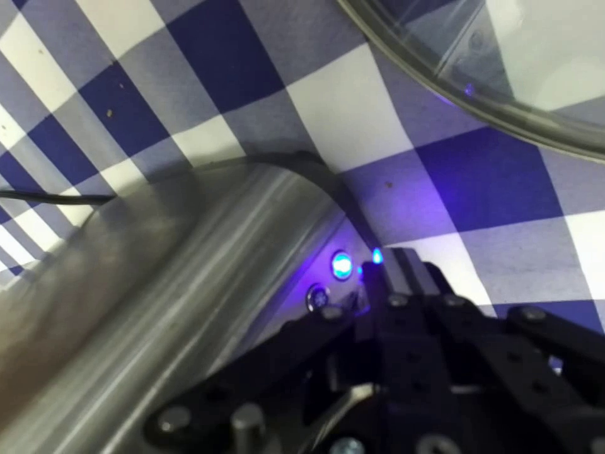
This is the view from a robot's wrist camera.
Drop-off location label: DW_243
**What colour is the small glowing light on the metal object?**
The light is blue.

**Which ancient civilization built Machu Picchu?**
The Inca built Machu Picchu.

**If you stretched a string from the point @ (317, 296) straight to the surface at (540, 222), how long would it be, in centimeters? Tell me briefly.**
It comes to 9.3 cm.

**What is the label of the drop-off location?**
DW_243

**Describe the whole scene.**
A curved, silvery metal appliance rests on a blue and white checkered cloth, with a small light glowing on its end. A black mechanical gripper with visible screws reaches in from the bottom, and part of a round, clear glass-like object with a rim is at the top right. A dark cord runs in from the left edge.

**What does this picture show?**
A close view of a shiny metal appliance with a glowing blue light on a checkered cloth, with a dark gripper in front of it.

